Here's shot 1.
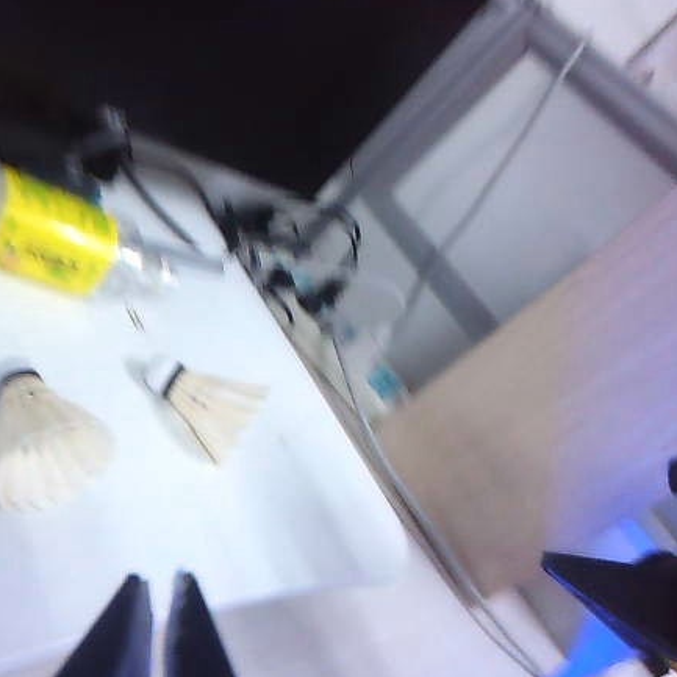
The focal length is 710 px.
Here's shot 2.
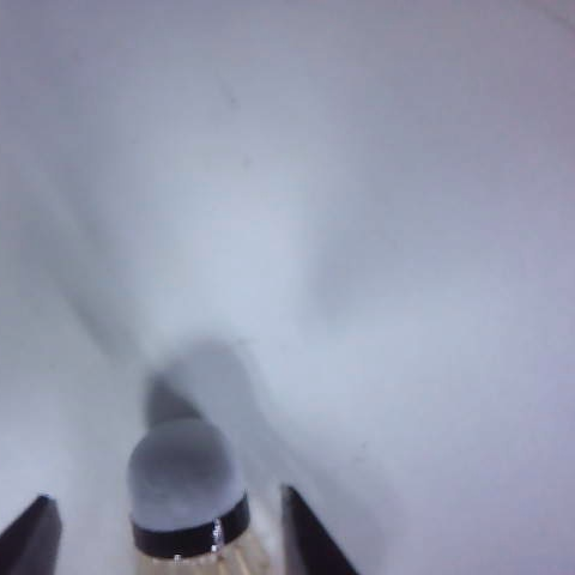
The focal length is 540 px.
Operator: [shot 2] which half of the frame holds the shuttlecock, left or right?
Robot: left
